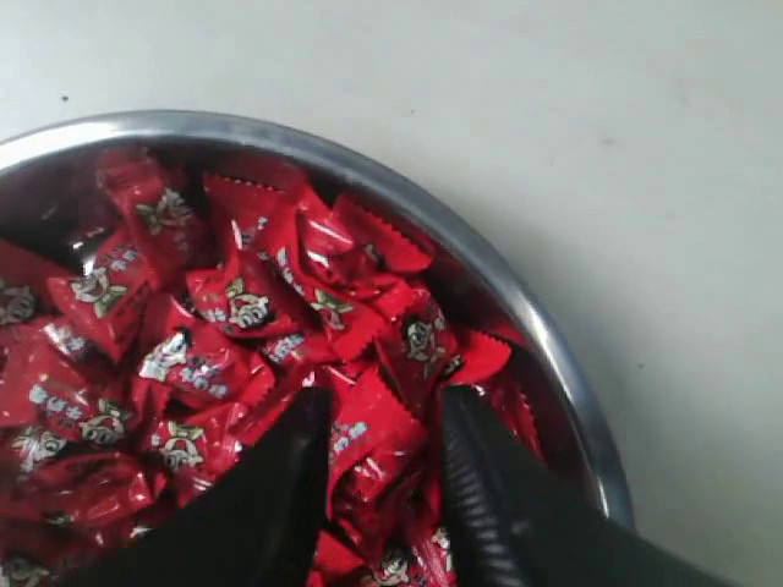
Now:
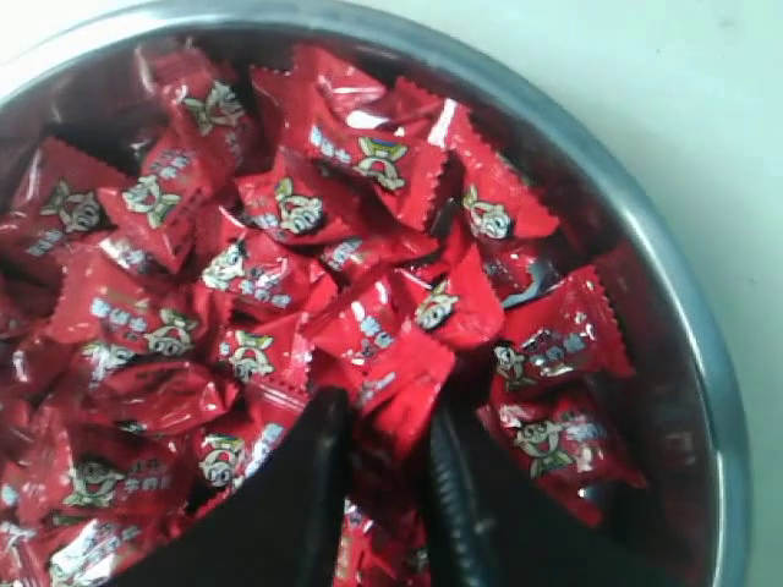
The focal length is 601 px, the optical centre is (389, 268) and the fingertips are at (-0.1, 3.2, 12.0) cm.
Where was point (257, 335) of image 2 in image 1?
[189, 426]
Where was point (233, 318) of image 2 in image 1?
[167, 410]
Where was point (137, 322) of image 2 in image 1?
[73, 410]
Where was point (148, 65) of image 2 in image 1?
[103, 170]
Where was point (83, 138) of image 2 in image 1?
[23, 235]
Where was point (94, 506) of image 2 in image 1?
out of view
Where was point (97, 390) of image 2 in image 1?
[25, 483]
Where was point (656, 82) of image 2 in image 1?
[548, 191]
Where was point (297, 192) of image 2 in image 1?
[248, 291]
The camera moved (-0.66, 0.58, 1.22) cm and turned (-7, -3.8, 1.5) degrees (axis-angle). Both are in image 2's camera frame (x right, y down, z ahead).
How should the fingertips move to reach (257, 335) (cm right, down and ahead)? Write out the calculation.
In image 1: (189, 426)
Lens distortion: small, but there's too little parallax to triangulate reliably
Depth ≈ 15.8 cm
Right of the camera = (x − centre x) × depth ÷ focal length = (257 − 389) × 15.8 ÷ 601 = -3.5 cm
Down from the camera = (y − centre y) × depth ÷ focal length = (335 − 268) × 15.8 ÷ 601 = 1.8 cm
Offset = (right, down, depth) − fingertips = (-3.5, 1.8, 15.8) − (-0.1, 3.2, 12.0) = (-3.4, -1.4, 3.8) cm
Between the fingers? no
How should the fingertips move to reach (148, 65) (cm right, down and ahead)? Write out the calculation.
In image 1: (103, 170)
Lens distortion: small
With the camera's turn undone = (103, 170) rotated by (7, 3.8, -1.5) degrees = (140, 104)
Disparity in y = 104 − 65 = 39 px
Pixels from centre = 104 − 268 = -164 px
Depth = (focal length × move down − pixels from centre × move ahead) ÷ disparity = (601 × 0.58 − (-164) × 1.22) ÷ 39 = (348.58 − (-200.08)) ÷ 39 = 548.66 ÷ 39 = 14.1 cm
Right of the camera = (x − centre x) × depth ÷ focal length = (148 − 389) × 14.1 ÷ 601 = -5.7 cm
Down from the camera = (y − centre y) × depth ÷ focal length = (65 − 268) × 14.1 ÷ 601 = -4.8 cm
Offset = (right, down, depth) − fingertips = (-5.7, -4.8, 14.1) − (-0.1, 3.2, 12.0) = (-5.6, -8.0, 2.1) cm
Between the fingers? no
